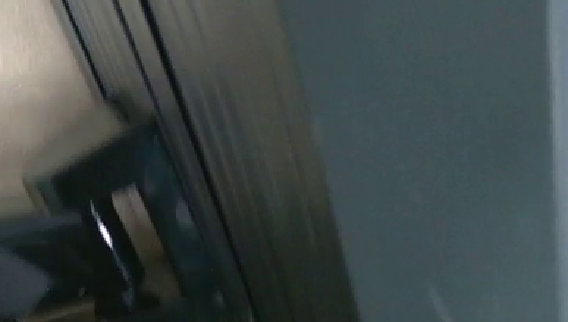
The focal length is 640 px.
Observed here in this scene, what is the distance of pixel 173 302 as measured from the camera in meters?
0.097

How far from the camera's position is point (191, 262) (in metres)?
0.095

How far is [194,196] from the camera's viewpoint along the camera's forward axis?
9.0 centimetres

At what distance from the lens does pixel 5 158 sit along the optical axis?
4.76 inches

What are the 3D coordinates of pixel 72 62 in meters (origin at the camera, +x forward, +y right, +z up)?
(0.124, -0.042, 0.020)

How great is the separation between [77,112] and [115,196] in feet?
0.134

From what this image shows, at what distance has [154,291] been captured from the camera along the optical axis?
0.315 ft

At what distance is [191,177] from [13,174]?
0.055m

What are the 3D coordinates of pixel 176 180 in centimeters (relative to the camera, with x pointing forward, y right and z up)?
(9.1, -1.6, -0.3)

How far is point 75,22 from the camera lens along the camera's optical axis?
0.344ft

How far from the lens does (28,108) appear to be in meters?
0.121

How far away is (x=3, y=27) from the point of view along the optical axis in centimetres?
11.4

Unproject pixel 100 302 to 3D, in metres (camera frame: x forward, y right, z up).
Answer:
(0.095, -0.029, -0.022)

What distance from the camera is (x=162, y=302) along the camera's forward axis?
0.098m
